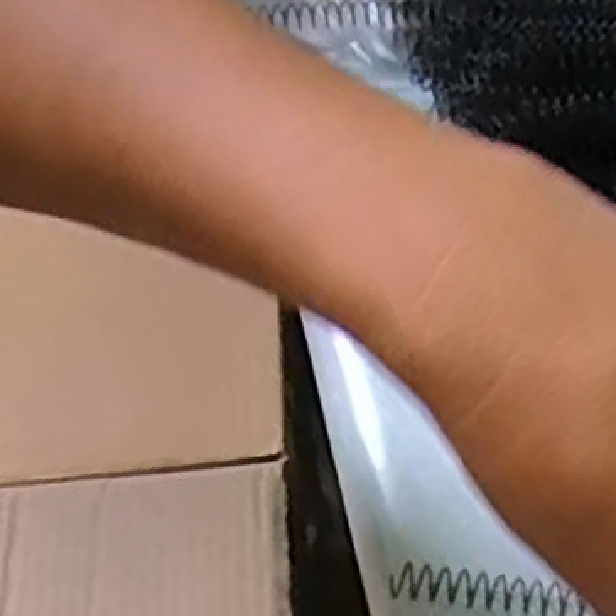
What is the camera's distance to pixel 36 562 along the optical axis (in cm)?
52.5

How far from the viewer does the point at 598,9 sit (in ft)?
1.452

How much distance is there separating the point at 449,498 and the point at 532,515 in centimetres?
20.2

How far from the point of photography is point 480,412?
0.581 feet

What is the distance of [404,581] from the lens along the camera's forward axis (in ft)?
1.202

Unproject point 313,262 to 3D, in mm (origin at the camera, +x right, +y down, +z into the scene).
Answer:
(1, -8, 196)

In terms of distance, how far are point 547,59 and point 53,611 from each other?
323 mm

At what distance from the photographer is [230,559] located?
51.5 cm

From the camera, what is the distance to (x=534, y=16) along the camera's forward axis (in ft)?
1.431

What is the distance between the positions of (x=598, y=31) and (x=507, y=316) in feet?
0.964

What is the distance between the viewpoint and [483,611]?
1.194 feet

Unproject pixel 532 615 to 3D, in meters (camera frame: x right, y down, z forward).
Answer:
(0.075, 0.102, 0.363)

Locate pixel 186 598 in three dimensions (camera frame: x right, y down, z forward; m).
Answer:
(-0.052, 0.128, 0.506)

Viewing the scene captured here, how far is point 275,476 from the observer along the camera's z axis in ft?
1.784

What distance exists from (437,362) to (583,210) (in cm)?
3.8

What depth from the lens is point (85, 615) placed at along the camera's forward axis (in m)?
0.508
